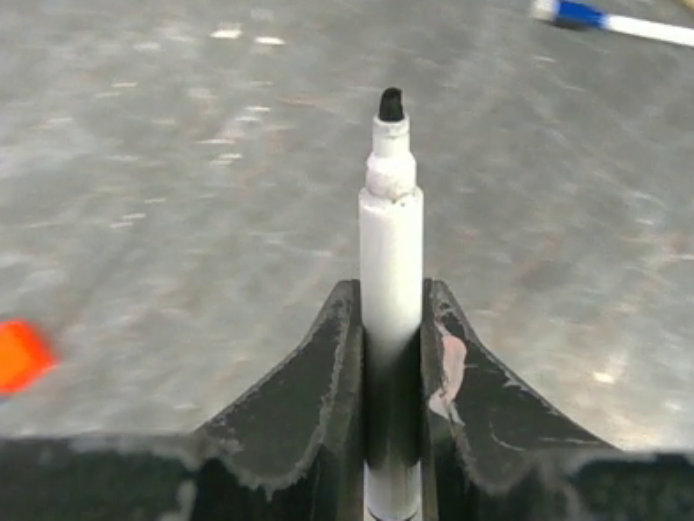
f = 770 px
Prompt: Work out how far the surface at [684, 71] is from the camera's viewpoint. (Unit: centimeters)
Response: 41.9 cm

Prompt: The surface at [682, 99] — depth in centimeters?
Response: 41.6 cm

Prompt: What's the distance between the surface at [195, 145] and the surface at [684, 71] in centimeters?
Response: 28.1 cm

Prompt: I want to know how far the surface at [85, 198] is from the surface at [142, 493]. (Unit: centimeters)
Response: 41.0 cm

